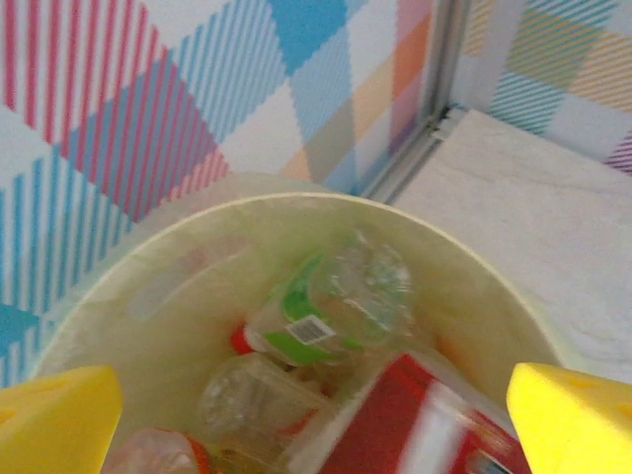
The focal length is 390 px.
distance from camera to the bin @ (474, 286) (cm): 20
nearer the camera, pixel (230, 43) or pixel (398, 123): pixel (230, 43)
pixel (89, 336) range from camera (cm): 21
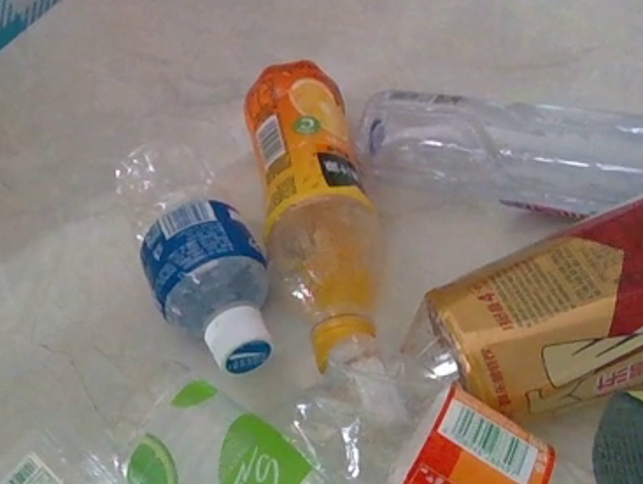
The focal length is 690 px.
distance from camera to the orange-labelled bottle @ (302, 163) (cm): 38
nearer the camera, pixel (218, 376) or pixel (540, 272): pixel (540, 272)
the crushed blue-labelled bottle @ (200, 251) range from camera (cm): 36
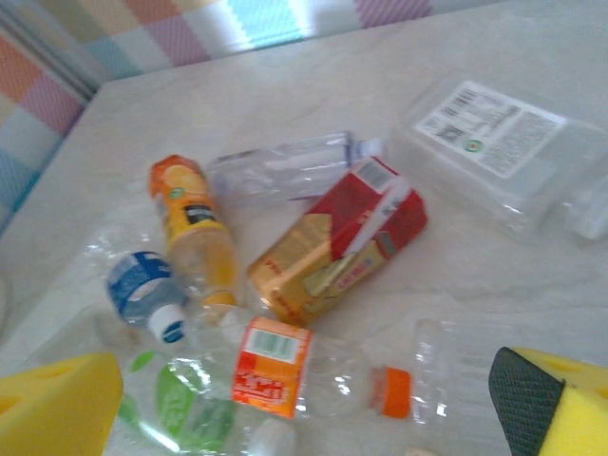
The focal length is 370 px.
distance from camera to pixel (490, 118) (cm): 28
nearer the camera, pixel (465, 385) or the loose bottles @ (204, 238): pixel (465, 385)
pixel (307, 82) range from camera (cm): 47
